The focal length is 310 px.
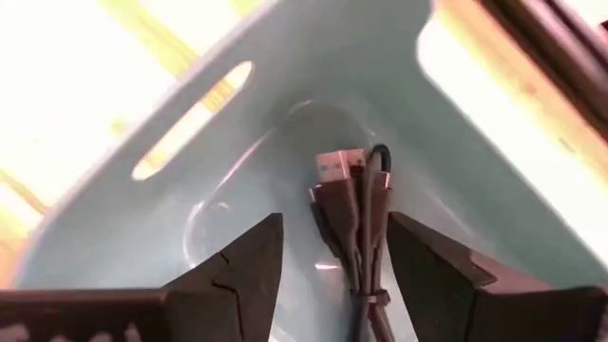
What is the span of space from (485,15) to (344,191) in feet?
0.399

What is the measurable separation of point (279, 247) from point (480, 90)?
0.454 ft

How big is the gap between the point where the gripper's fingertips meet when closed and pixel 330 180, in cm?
3.9

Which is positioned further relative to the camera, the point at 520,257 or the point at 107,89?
the point at 520,257

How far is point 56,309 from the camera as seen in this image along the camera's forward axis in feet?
0.114

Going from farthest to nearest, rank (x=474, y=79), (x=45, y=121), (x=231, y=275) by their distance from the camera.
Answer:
(x=474, y=79), (x=45, y=121), (x=231, y=275)

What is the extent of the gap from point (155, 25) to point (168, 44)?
11 millimetres

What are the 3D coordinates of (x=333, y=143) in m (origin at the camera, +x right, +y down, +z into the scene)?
(0.012, -0.014, 0.157)

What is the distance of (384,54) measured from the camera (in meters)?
0.151

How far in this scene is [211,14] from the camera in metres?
0.149

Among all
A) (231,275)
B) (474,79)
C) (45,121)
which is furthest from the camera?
(474,79)

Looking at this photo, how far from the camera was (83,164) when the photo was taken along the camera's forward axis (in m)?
0.144

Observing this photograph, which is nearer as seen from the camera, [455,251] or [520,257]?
[455,251]

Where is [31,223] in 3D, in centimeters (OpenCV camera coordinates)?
(-13.0, 2.5, 14.2)

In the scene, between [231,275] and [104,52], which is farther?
[104,52]

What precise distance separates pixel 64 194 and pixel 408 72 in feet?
0.579

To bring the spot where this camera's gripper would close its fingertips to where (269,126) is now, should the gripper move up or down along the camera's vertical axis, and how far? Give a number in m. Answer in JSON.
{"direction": "up", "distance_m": 0.040}

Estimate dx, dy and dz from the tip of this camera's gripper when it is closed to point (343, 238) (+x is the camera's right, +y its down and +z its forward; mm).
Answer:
(5, 13, 35)

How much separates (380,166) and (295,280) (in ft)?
0.236

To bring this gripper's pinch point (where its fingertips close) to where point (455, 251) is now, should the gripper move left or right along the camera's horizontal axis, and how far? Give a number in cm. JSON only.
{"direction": "right", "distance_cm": 2.5}

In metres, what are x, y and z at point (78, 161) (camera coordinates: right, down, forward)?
(-0.109, -0.004, 0.144)

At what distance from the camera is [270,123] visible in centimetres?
15.3

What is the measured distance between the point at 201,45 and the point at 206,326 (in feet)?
0.453

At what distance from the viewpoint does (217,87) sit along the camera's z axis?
0.148 metres

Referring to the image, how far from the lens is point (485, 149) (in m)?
0.164

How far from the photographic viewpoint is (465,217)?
0.163 m

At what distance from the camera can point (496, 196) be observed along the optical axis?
16.5 centimetres
